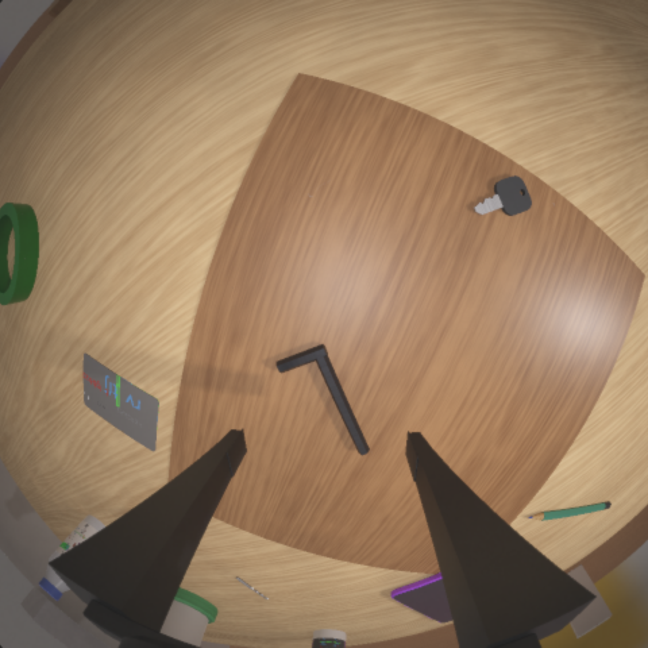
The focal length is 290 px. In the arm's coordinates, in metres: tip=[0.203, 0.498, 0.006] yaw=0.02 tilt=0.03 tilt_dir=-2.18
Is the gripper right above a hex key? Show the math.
Hex key: pixel (332, 388)
Spot straight below the gripper: (331, 394)
Offset right in the image ≈ 0.001 m
Offset up in the image ≈ 0.008 m
Image right, in the arm's axes = (cos(yaw), sin(yaw)) = (cos(0.02), sin(0.02)) = (1.000, 0.020)
Image up, in the arm's axes = (-sin(yaw), cos(yaw)) = (-0.020, 1.000)
Move = offset right · image right + offset up · image up = 0.001 · (1.000, 0.020) + 0.008 · (-0.020, 1.000) = (0.001, 0.008) m
Target = tip + move = (0.203, 0.498) + (0.001, 0.008) = (0.204, 0.506) m
Distance to move = √(0.001² + 0.008²) = 0.008 m
Lined up (within 0.02 m)? 0.008 < 0.02, so yes
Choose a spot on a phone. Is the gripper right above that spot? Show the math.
Phone: pixel (425, 598)
Spot straight below the gripper: (331, 394)
Offset right in the image ≈ 0.095 m
Offset up in the image ≈ -0.259 m
Image right, in the arm's axes = (cos(yaw), sin(yaw)) = (cos(0.02), sin(0.02)) = (1.000, 0.020)
Image up, in the arm's axes = (-sin(yaw), cos(yaw)) = (-0.020, 1.000)
Move = offset right · image right + offset up · image up = 0.095 · (1.000, 0.020) + (-0.259) · (-0.020, 1.000) = (0.100, -0.257) m
Target = tip + move = (0.203, 0.498) + (0.100, -0.257) = (0.303, 0.241) m
Distance to move = √(0.100² + (-0.257)²) = 0.276 m
Lined up (within 0.02 m)? 0.276 ≥ 0.02, so no
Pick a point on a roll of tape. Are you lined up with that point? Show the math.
Roll of tape: pixel (24, 253)
Spot straight below the gripper: (331, 394)
Offset right in the image ≈ -0.270 m
Offset up in the image ≈ 0.108 m
Image right, in the arm's axes = (cos(yaw), sin(yaw)) = (cos(0.02), sin(0.02)) = (1.000, 0.020)
Image up, in the arm's axes = (-sin(yaw), cos(yaw)) = (-0.020, 1.000)
Move = offset right · image right + offset up · image up = -0.270 · (1.000, 0.020) + 0.108 · (-0.020, 1.000) = (-0.272, 0.103) m
Target = tip + move = (0.203, 0.498) + (-0.272, 0.103) = (-0.069, 0.601) m
Distance to move = √((-0.272)² + 0.103²) = 0.291 m
Lined up (within 0.02 m)? 0.291 ≥ 0.02, so no
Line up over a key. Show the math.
Key: pixel (506, 197)
Spot straight below the gripper: (331, 394)
Offset right in the image ≈ 0.100 m
Offset up in the image ≈ 0.117 m
Image right, in the arm's axes = (cos(yaw), sin(yaw)) = (cos(0.02), sin(0.02)) = (1.000, 0.020)
Image up, in the arm's axes = (-sin(yaw), cos(yaw)) = (-0.020, 1.000)
Move = offset right · image right + offset up · image up = 0.100 · (1.000, 0.020) + 0.117 · (-0.020, 1.000) = (0.098, 0.119) m
Target = tip + move = (0.203, 0.498) + (0.098, 0.119) = (0.301, 0.617) m
Distance to move = √(0.098² + 0.119²) = 0.154 m
Lined up to begin with (within 0.02 m)? 0.154 ≥ 0.02, so no
